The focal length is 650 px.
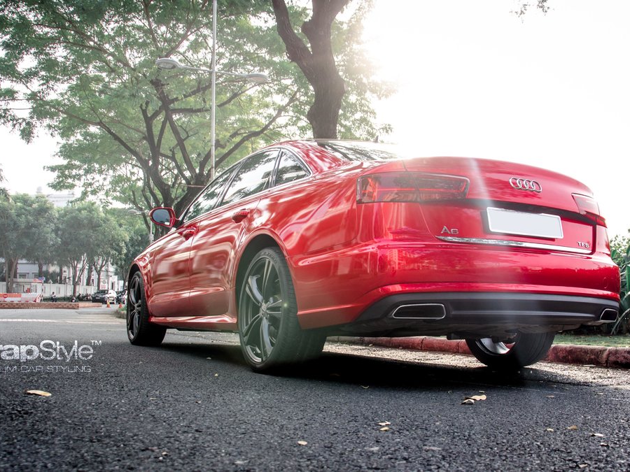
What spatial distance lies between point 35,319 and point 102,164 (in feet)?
36.0

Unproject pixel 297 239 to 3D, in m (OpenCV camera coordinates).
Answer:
(-0.10, 0.02, 3.78)

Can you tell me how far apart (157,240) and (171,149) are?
1621cm

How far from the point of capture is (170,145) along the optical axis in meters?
23.6

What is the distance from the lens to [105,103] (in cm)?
1945

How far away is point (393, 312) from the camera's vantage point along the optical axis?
3232 millimetres

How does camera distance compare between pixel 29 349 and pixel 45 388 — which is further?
pixel 29 349

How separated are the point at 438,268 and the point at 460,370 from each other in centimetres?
178

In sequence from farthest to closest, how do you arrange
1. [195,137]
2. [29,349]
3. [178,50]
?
[195,137], [178,50], [29,349]

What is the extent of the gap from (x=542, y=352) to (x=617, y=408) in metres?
1.42

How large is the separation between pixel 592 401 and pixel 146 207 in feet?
97.1

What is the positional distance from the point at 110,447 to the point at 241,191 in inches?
120

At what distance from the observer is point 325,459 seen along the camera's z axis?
203 cm

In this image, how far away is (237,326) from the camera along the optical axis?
4444 mm

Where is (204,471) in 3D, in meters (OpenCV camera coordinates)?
(-0.31, 0.67, 1.85)

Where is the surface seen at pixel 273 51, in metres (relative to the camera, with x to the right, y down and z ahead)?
(-1.18, -5.23, 18.45)

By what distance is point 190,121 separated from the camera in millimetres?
22220

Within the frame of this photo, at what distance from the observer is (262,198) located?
441cm

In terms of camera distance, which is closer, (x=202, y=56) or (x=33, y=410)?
(x=33, y=410)

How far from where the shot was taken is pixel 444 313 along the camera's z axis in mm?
3242

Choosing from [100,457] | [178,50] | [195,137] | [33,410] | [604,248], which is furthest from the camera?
[195,137]

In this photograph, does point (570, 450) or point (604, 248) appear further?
point (604, 248)

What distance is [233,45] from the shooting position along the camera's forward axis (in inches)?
741
